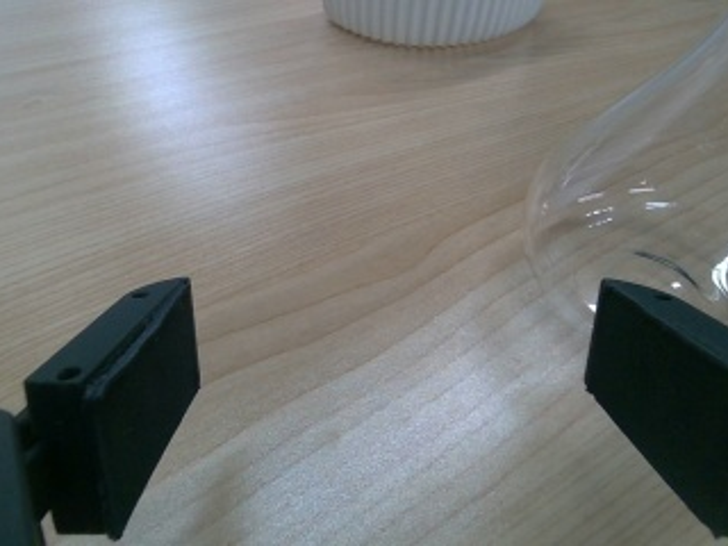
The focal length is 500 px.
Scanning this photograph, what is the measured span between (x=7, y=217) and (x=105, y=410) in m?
0.154

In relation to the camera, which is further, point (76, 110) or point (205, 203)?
point (76, 110)

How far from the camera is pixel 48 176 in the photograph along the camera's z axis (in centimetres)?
19.3

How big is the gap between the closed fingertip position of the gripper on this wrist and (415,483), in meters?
0.045

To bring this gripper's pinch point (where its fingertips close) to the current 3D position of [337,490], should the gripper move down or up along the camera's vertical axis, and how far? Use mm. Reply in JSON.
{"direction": "down", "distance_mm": 45}

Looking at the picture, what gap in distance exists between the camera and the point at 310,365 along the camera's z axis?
0.142 meters

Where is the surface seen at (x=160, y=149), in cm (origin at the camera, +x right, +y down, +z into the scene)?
(-8.7, -5.3, 20.9)

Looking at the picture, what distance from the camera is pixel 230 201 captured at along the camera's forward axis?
0.615ft

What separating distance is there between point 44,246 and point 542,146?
0.671 ft

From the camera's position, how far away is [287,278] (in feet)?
0.534

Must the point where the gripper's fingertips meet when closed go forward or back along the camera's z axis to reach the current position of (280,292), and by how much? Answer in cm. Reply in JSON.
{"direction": "forward", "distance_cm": 4.5}

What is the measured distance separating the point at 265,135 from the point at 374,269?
0.092 m

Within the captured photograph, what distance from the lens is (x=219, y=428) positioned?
12.7 centimetres

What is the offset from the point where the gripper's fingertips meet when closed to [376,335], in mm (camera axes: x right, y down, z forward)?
(-3, 11, 36)

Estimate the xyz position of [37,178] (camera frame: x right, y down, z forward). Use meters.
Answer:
(-0.130, -0.038, 0.192)

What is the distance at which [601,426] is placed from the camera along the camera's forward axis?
132mm

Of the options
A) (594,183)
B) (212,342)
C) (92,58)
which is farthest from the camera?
(92,58)

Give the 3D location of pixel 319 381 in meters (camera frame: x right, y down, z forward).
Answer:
(-0.013, 0.030, 0.138)

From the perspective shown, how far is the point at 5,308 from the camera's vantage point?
150mm

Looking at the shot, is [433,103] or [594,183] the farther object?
[433,103]

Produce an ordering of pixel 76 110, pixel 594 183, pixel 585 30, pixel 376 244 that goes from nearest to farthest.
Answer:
pixel 376 244
pixel 594 183
pixel 76 110
pixel 585 30

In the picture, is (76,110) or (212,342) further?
(76,110)

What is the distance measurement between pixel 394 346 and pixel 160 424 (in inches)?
3.10

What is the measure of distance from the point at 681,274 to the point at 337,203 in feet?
0.407

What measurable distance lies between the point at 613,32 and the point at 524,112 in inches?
5.33

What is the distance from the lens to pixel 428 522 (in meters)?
0.115

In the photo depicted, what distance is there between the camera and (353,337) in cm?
14.8
